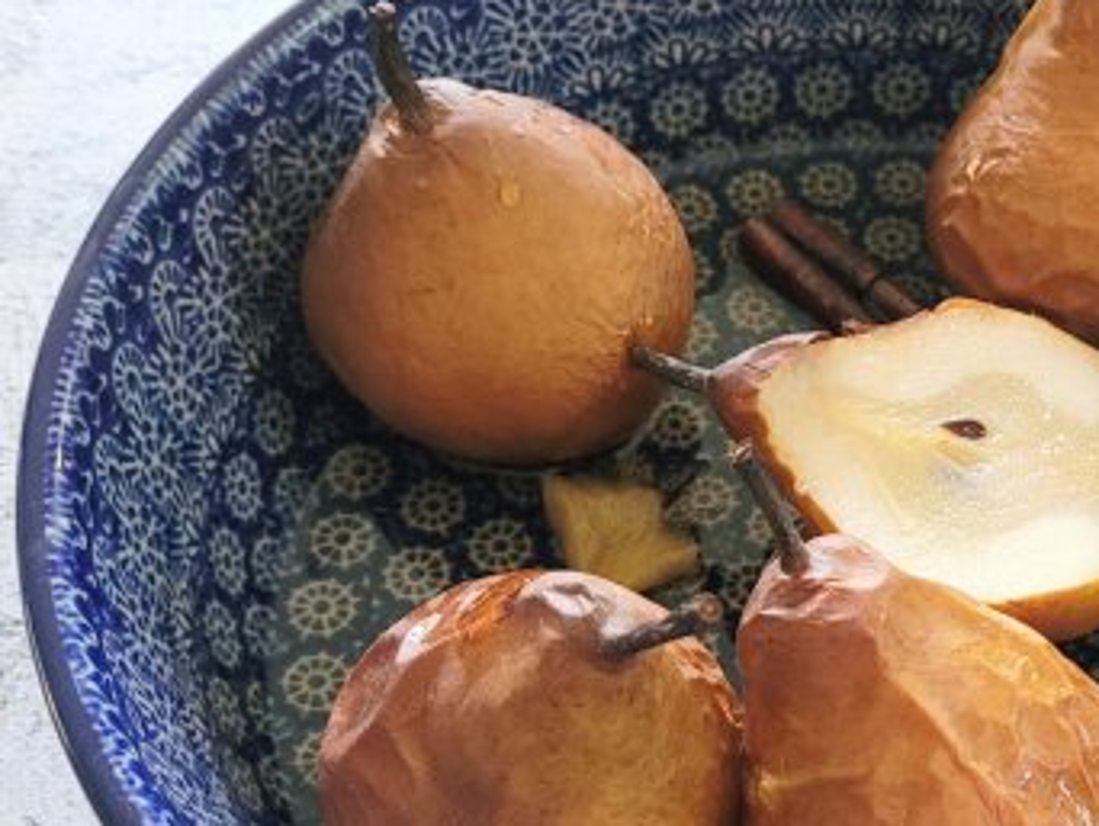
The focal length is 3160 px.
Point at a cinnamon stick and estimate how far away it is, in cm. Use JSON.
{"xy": [843, 261], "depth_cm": 57.0}
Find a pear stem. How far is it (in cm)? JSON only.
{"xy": [396, 69], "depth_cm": 49.8}
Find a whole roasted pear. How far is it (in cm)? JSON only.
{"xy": [930, 801], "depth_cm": 45.7}
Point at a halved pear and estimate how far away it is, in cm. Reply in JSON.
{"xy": [968, 454], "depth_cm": 52.3}
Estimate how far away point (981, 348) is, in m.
0.530
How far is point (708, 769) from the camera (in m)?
0.476
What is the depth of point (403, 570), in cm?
53.6
